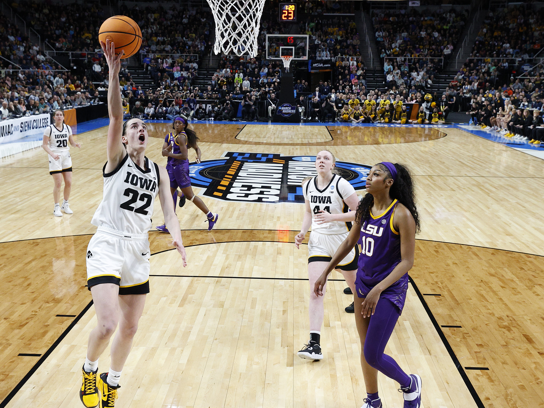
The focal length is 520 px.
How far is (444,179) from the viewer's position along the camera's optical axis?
39.6 feet

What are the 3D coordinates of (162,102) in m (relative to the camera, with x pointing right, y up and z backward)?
(-5.25, 4.89, -25.20)

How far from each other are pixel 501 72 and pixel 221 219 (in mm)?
22807

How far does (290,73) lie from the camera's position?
24358mm

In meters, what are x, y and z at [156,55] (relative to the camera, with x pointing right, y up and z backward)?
(-6.46, 8.31, -29.43)

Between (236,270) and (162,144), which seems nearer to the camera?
(236,270)

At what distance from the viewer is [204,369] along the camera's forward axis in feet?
13.7

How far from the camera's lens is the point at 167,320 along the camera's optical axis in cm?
502

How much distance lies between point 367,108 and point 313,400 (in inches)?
868

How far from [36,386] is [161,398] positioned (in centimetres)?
96

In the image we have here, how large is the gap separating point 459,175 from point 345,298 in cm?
796

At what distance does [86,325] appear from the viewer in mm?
4862

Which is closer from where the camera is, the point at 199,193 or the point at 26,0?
the point at 199,193

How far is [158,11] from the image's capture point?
3260 centimetres

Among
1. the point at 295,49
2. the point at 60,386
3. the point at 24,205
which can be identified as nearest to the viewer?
the point at 60,386

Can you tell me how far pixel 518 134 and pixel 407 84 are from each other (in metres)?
9.69

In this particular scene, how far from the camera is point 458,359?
4.39 m

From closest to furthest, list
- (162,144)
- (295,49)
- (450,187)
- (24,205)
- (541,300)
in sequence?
1. (541,300)
2. (24,205)
3. (450,187)
4. (162,144)
5. (295,49)

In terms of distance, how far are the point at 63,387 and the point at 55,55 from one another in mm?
28202

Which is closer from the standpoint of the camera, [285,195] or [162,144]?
[285,195]

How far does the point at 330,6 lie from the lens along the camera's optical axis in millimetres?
33317

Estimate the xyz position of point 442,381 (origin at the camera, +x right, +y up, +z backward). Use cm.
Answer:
(133, -138, -406)

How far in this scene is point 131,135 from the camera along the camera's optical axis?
11.4 ft
